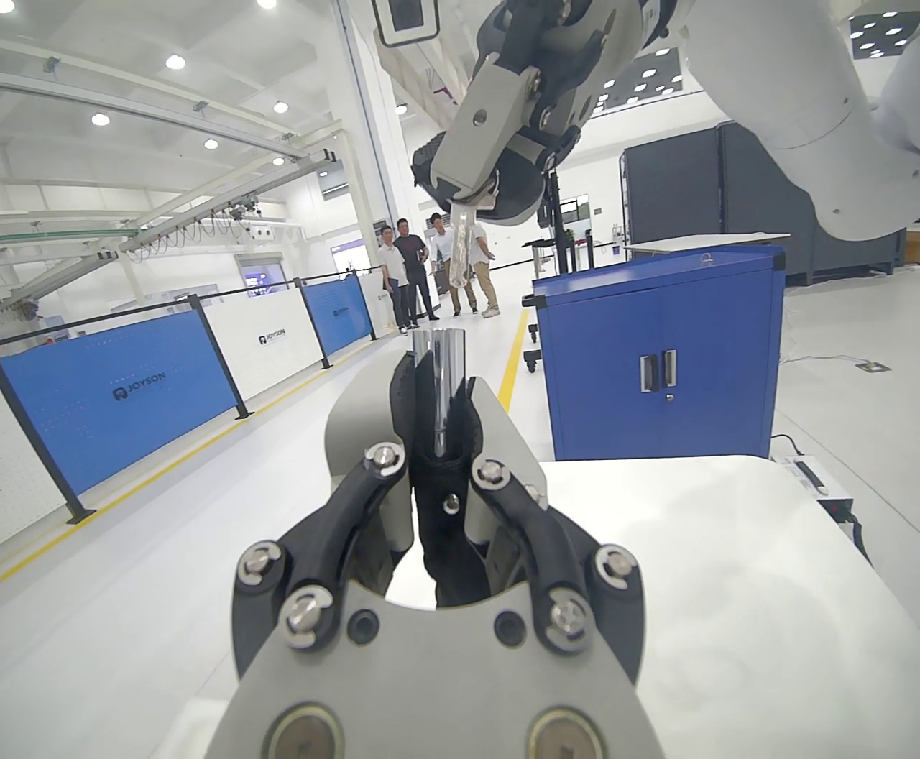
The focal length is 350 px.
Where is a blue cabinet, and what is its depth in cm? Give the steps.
Location: (657, 360)
Opposite edges: (542, 355), (778, 350)
Apparent size = √((778 - 542)² + (355 - 350)²) = 236 px
Physical size ≈ 62.9 cm
Distance = focal length · physical size / apparent size = 350 · 62.9 / 236 = 93.3 cm
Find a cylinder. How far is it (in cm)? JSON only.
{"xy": [439, 374], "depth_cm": 11.8}
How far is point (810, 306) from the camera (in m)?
2.67
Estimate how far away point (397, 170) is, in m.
4.69
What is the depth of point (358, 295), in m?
5.41
